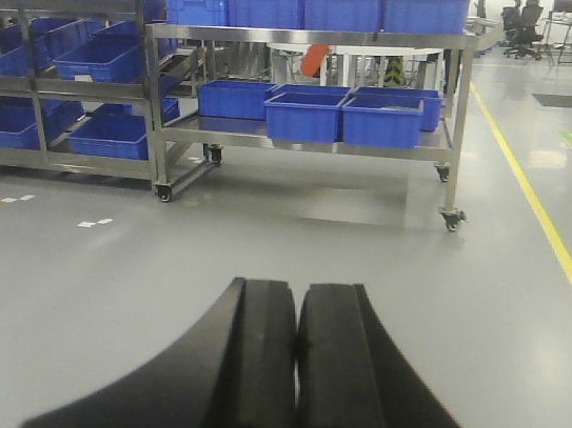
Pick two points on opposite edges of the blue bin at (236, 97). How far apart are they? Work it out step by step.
True size: about 18.7 cm
Edge pixels: (235, 117), (237, 81)
Apparent size = sqrt((237 - 235)^2 + (117 - 81)^2) = 36 px
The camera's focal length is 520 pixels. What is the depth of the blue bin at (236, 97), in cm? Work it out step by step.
Distance = focal length * true size / apparent size = 520 * 18.7 / 36 = 270.1 cm
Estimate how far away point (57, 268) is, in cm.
204.5
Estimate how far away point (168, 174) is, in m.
2.795
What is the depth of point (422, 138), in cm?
245.7
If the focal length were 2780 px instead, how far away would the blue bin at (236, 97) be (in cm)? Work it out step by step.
Distance = focal length * true size / apparent size = 2780 * 18.7 / 36 = 1444.1 cm
